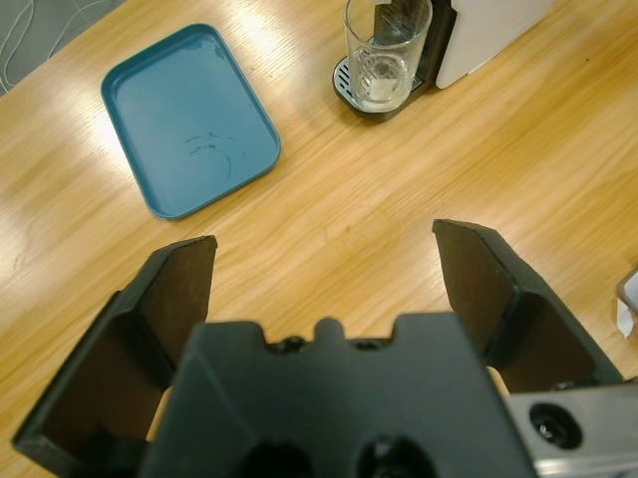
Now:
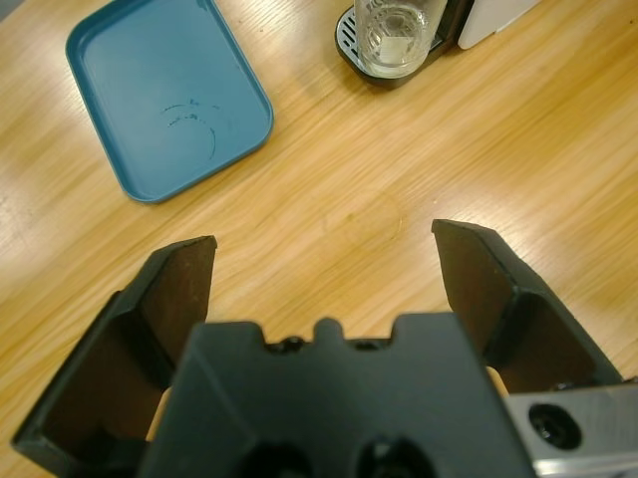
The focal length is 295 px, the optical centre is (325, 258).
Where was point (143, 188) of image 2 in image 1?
[165, 206]
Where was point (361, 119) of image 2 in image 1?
[356, 147]
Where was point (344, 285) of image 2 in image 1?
[343, 288]
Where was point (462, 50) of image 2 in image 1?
[439, 89]
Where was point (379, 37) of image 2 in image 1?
[369, 80]
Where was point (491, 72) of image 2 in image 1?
[466, 106]
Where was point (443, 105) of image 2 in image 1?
[425, 134]
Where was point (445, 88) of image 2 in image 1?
[426, 120]
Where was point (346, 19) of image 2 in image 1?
[341, 66]
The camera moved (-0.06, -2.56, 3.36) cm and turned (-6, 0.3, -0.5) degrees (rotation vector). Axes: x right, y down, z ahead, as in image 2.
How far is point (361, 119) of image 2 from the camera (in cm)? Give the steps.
Match in image 1: (356, 147)
Lens distortion: small
With the camera's turn undone = (356, 147) rotated by (6, -0.3, 0.5) degrees = (357, 111)
Parallax in y = 111 − 119 = -8 px, too small to triangulate
Estimated depth ≈ 29.1 cm
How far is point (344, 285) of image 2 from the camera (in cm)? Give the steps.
Match in image 1: (343, 288)
Lens distortion: small
With the camera's turn undone = (343, 288) rotated by (6, -0.3, 0.5) degrees = (341, 257)
Parallax in y = 257 − 285 = -28 px
Pixels from centre = 257 − 258 = -1 px
Depth = (focal length × move down − pixels from centre × move ahead) ÷ parallax = (295 × (-2.56) − (-1) × 3.36) ÷ (-28) = (-755.2 − (-3.36)) ÷ (-28) = -751.84 ÷ (-28) = 26.9 cm
